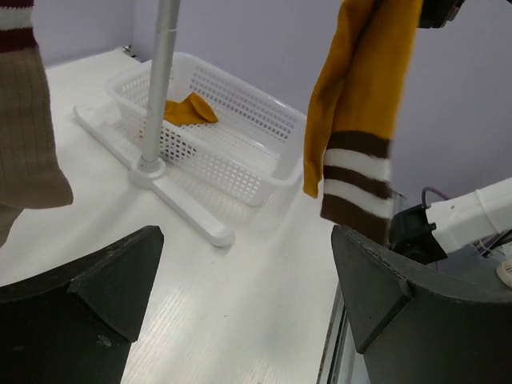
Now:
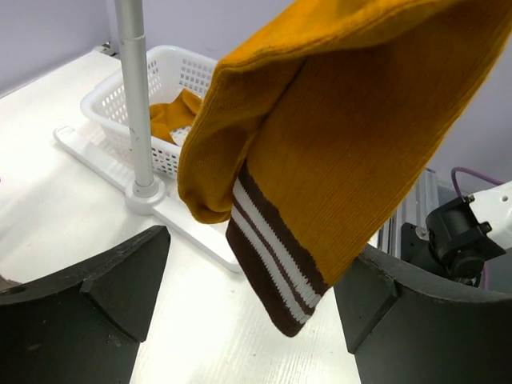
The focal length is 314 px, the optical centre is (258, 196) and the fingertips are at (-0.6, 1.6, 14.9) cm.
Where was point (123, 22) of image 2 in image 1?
[162, 14]
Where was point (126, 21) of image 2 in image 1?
[165, 15]
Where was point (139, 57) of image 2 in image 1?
[169, 46]
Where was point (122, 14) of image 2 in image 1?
[164, 9]
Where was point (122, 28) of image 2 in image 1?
[160, 19]
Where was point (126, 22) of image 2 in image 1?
[165, 17]
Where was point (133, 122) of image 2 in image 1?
[152, 100]
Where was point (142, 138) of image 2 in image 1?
[157, 115]
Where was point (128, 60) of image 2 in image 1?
[159, 47]
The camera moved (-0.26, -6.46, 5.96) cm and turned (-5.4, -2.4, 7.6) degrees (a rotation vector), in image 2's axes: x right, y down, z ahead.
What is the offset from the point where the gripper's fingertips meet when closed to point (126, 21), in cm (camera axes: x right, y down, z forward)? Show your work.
Match in image 1: (165, 15)
Lens distortion: small
With the camera's turn undone = (165, 15) rotated by (5.4, 2.4, -7.6) degrees = (148, -10)
Disparity in y = -10 - 21 = -31 px
Pixels from centre = -10 - 196 = -206 px
Depth = (focal length * move down - pixels from centre * move ahead) / disparity = (314 * (-6.46) - (-206) * 5.96) / (-31) = (-2028.44 - (-1227.76)) / (-31) = -800.68 / (-31) = 25.8 cm
Right of the camera ≈ -11.0 cm
Down from the camera ≈ -14.6 cm
From the fingertips = (right, down, depth) - fingertips = (-11.0, -14.6, 25.8) - (-0.6, 1.6, 14.9) = (-10.4, -16.2, 10.9) cm
If I closed now, would that point be between the fingertips? no
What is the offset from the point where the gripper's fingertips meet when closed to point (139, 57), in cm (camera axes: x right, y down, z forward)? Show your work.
Match in image 1: (169, 46)
Lens distortion: small
With the camera's turn undone = (169, 46) rotated by (5.4, 2.4, -7.6) degrees = (157, 23)
Disparity in y = 23 - 57 = -34 px
Pixels from centre = 23 - 196 = -173 px
Depth = (focal length * move down - pixels from centre * move ahead) / disparity = (314 * (-6.46) - (-173) * 5.96) / (-34) = (-2028.44 - (-1031.08)) / (-34) = -997.36 / (-34) = 29.3 cm
Right of the camera ≈ -11.2 cm
Down from the camera ≈ -13.2 cm
From the fingertips = (right, down, depth) - fingertips = (-11.2, -13.2, 29.3) - (-0.6, 1.6, 14.9) = (-10.6, -14.8, 14.4) cm
If I closed now, would that point be between the fingertips? no
